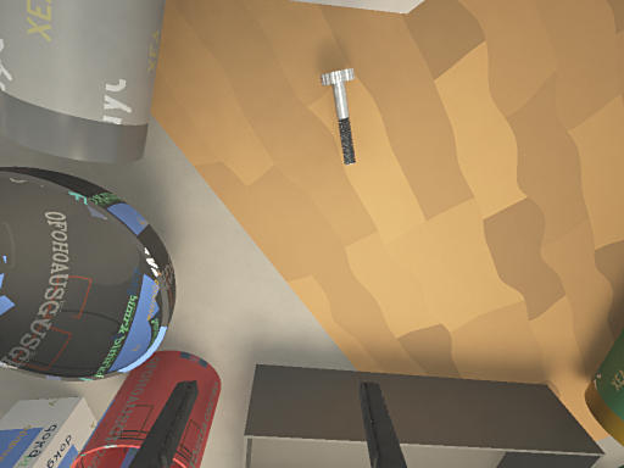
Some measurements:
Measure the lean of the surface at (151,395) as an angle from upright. Approximately 0 deg
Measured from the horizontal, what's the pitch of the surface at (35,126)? Approximately 0 deg
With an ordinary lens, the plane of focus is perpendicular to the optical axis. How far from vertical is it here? Approximately 65 deg
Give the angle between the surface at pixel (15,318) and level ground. Approximately 60 deg
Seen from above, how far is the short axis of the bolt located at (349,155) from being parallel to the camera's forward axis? Approximately 79 deg
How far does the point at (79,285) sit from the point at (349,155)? Approximately 16.8 centimeters
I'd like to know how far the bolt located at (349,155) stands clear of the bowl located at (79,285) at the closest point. Approximately 9.3 centimeters
